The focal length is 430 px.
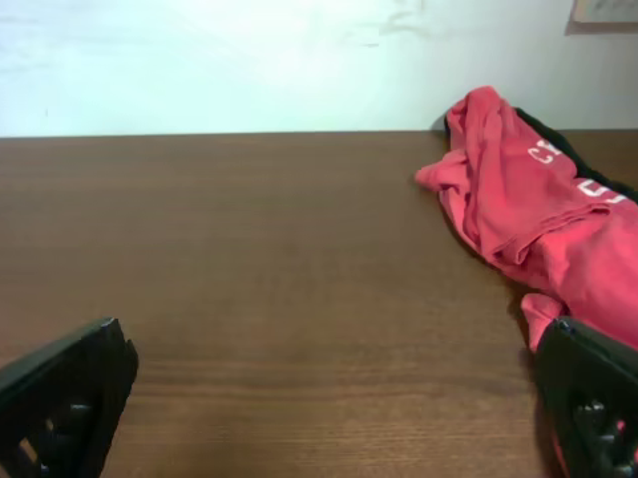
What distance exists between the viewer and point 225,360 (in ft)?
0.97

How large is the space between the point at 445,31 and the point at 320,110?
0.606ft

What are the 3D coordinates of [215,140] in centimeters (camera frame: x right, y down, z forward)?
(-13.8, -13.4, 58.6)

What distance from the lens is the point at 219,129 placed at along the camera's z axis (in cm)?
59.8

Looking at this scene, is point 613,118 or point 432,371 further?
point 613,118

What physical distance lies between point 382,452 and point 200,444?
105mm

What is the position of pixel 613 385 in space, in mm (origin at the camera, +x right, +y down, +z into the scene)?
(51, 26, 73)

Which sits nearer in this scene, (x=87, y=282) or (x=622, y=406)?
(x=622, y=406)

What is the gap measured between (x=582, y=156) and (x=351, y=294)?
0.40 m

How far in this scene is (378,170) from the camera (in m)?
0.51

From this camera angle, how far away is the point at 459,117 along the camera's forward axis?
55.3 centimetres

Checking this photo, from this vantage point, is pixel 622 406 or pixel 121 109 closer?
pixel 622 406

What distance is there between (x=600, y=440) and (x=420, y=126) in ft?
1.85

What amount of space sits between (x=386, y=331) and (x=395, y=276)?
2.41 inches

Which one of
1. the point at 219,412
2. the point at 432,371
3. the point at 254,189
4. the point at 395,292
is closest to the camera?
the point at 219,412

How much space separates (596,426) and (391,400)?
200mm

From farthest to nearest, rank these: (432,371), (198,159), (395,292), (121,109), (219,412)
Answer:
1. (121,109)
2. (198,159)
3. (395,292)
4. (432,371)
5. (219,412)

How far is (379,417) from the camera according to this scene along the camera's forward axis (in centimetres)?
26.1

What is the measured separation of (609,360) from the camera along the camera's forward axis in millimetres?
74

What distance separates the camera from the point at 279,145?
0.57 m

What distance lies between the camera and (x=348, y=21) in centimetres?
51.8

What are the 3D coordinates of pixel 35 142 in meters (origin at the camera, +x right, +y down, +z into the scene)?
(-0.381, -0.130, 0.587)

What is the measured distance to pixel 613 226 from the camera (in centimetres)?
31.0
